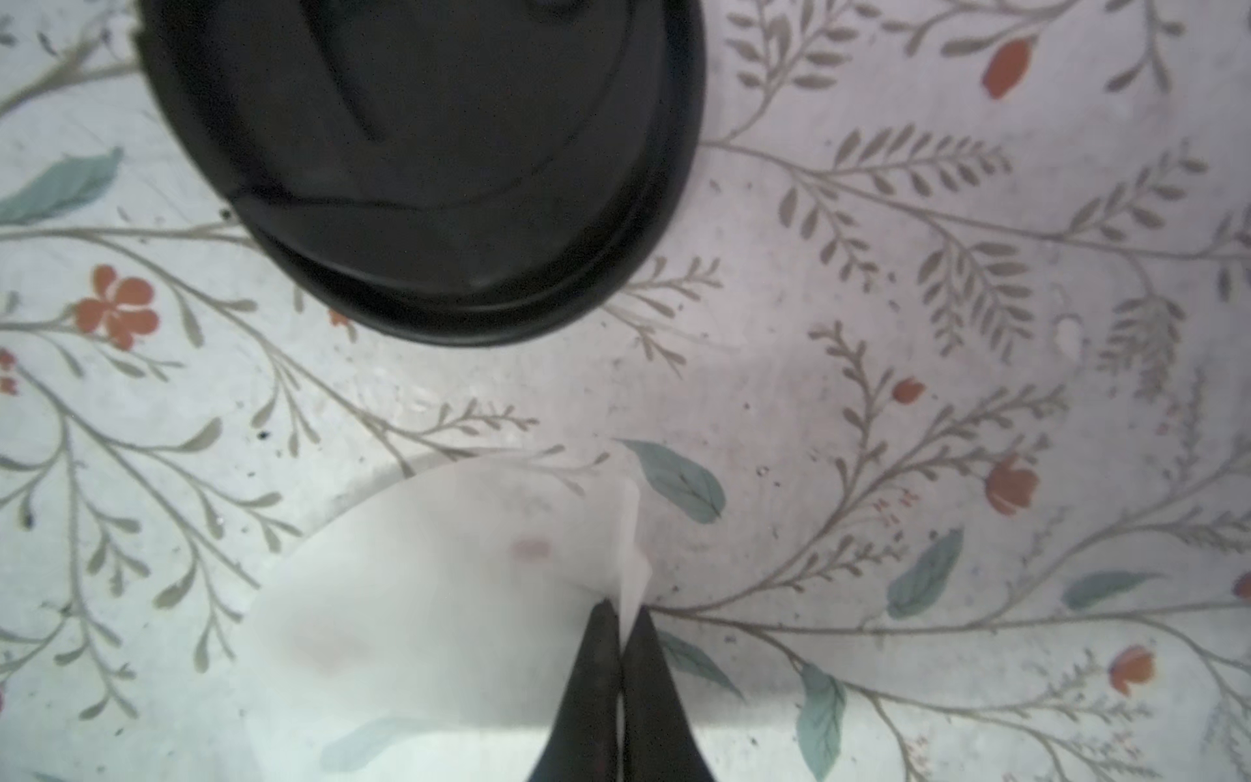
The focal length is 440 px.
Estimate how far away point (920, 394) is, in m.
0.095
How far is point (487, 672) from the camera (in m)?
0.101
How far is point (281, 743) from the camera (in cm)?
10.2
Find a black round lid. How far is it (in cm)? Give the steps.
Position in the image: (445, 153)
Edges: (204, 172), (687, 172)
Size in pixels = 687 - 204 = 483 px
Actual size: about 7.4 cm
Distance = focal length * actual size / size in pixels = 440 * 7.4 / 483 = 6.7 cm
